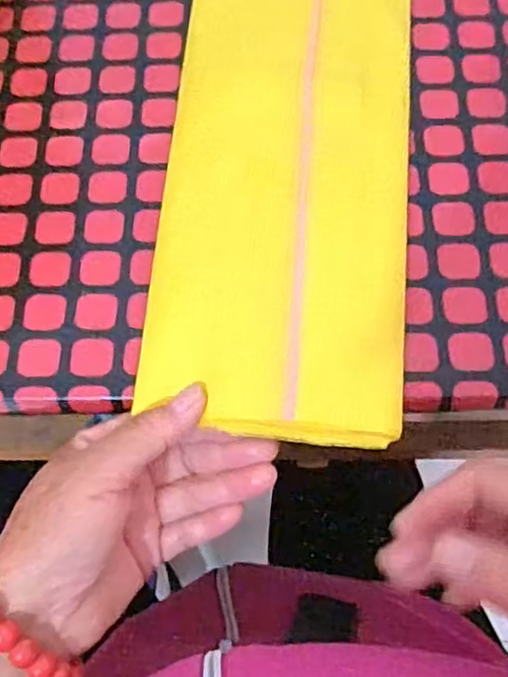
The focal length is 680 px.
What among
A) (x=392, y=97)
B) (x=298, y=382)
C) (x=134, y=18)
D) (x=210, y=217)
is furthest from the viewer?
(x=134, y=18)

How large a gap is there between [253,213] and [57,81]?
0.523ft

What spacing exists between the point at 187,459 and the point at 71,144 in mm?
192

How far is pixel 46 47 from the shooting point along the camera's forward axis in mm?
414

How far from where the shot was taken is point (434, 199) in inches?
14.04

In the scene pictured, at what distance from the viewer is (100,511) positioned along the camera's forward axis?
0.264 meters

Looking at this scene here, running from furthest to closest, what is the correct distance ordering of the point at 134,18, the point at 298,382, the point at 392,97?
the point at 134,18 → the point at 392,97 → the point at 298,382

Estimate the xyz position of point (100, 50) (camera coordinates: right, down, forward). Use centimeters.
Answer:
(-9.1, -17.1, 41.0)

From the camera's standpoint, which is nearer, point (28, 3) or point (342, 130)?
point (342, 130)

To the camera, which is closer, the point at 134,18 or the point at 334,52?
the point at 334,52

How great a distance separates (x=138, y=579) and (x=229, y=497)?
0.057 metres

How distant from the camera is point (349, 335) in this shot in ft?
1.026

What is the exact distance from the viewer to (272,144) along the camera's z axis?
0.349 m

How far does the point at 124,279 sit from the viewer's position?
0.347 meters

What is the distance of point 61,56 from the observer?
412 mm

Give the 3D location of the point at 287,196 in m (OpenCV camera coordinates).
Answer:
(0.017, -0.070, 0.339)

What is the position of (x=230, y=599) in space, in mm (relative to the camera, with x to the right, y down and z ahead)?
(-15, 161, 409)

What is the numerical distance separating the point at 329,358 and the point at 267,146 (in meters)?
0.117

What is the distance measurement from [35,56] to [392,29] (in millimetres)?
209

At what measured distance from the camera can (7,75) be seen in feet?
1.328

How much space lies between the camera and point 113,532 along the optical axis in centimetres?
27.0

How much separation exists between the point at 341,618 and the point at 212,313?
186 mm
